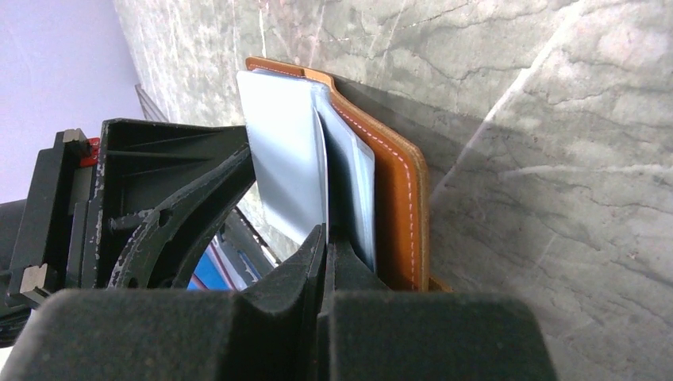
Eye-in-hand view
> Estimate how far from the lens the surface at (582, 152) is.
7.5 cm
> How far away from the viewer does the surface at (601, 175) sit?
7.4 cm
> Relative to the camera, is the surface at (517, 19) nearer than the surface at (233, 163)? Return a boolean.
true
